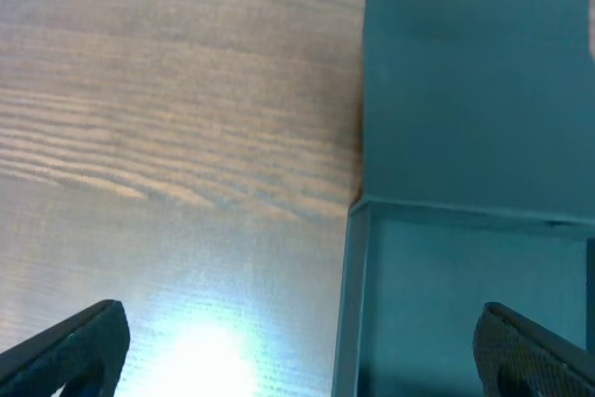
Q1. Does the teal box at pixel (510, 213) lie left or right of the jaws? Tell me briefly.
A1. right

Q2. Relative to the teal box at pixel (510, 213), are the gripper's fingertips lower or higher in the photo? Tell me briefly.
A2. The gripper's fingertips are lower in the photo.

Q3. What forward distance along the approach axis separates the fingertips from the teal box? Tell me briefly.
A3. 13.7 centimetres in the pointing direction.

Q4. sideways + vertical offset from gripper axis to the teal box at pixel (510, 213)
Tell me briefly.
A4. You'd move 13.5 centimetres right and 4.9 centimetres down.

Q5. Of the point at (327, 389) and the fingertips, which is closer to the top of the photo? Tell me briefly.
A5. The fingertips are nearer the top of the photo than the point at (327, 389).

